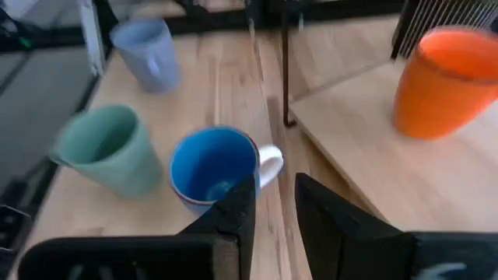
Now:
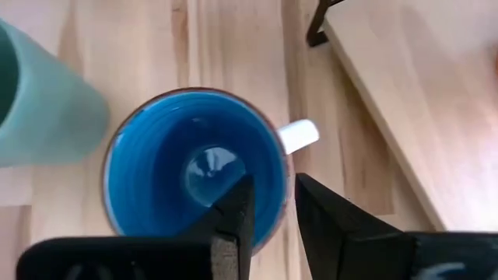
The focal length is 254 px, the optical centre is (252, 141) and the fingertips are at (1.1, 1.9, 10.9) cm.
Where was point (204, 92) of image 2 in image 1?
[222, 129]
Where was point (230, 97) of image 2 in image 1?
[238, 131]
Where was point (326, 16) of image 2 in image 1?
[289, 106]
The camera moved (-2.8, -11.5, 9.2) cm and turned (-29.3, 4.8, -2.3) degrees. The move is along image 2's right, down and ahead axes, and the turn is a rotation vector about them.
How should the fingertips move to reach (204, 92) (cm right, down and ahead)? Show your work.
In image 1: (222, 129)
Lens distortion: small
With the camera's turn undone = (222, 129) rotated by (29.3, -4.8, 2.3) degrees = (196, -21)
Shift in y = -21 - 92 = -113 px
Pixels from centre = -21 - 141 = -162 px
Depth = (focal length · move down - pixels from centre · move ahead) / shift = (254 · (-11.5) - (-162) · 9.2) / (-113) = (-2921 - (-1490.4)) / (-113) = -1430.6 / (-113) = 12.7 cm
Right of the camera = (x - centre x) · depth / focal length = (204 - 252) · 12.7 / 254 = -2.4 cm
Down from the camera = (y - centre y) · depth / focal length = (92 - 141) · 12.7 / 254 = -2.4 cm
From the fingertips = (right, down, depth) - fingertips = (-2.4, -2.4, 12.7) - (1.1, 1.9, 10.9) = (-3.5, -4.3, 1.8) cm
Between the fingers? no
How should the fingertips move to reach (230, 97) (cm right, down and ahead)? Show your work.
In image 1: (238, 131)
Lens distortion: small
With the camera's turn undone = (238, 131) rotated by (29.3, -4.8, 2.3) degrees = (215, -17)
Shift in y = -17 - 97 = -114 px
Pixels from centre = -17 - 141 = -158 px
Depth = (focal length · move down - pixels from centre · move ahead) / shift = (254 · (-11.5) - (-158) · 9.2) / (-114) = (-2921 - (-1453.6)) / (-114) = -1467.4 / (-114) = 12.9 cm
Right of the camera = (x - centre x) · depth / focal length = (230 - 252) · 12.9 / 254 = -1.1 cm
Down from the camera = (y - centre y) · depth / focal length = (97 - 141) · 12.9 / 254 = -2.2 cm
From the fingertips = (right, down, depth) - fingertips = (-1.1, -2.2, 12.9) - (1.1, 1.9, 10.9) = (-2.2, -4.1, 2.0) cm
Between the fingers? no
